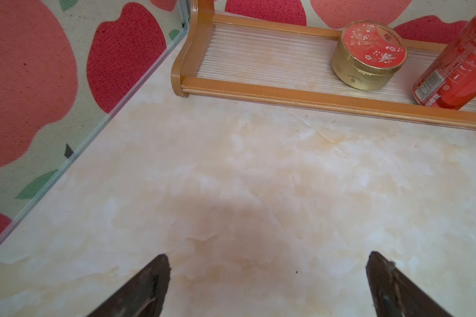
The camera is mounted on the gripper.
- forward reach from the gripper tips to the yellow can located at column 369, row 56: 23.2 cm.
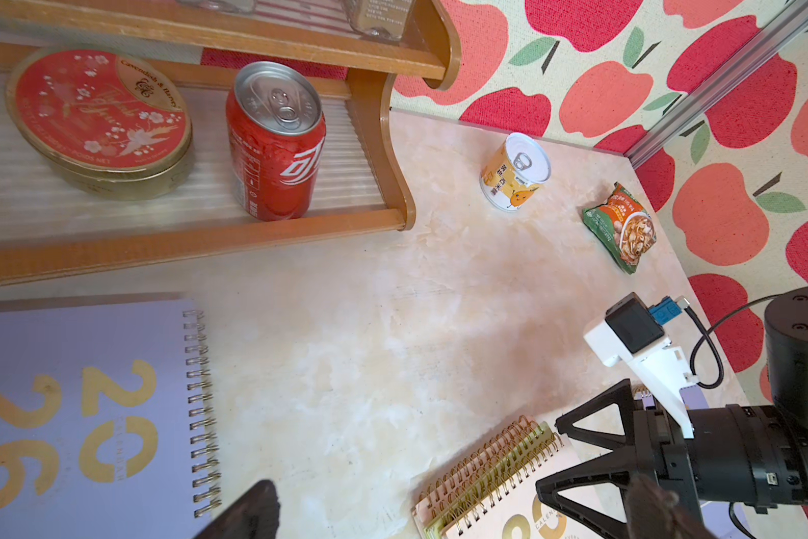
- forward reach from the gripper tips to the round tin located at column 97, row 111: 21.3 cm.
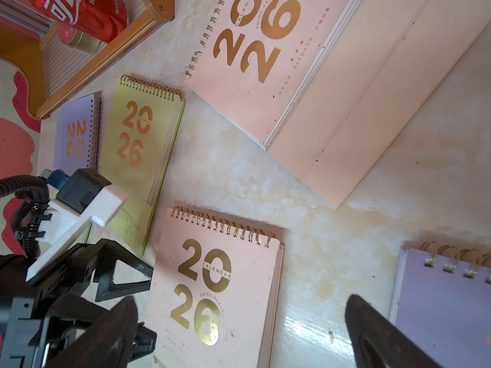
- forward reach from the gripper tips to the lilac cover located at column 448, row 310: 2.0 cm.
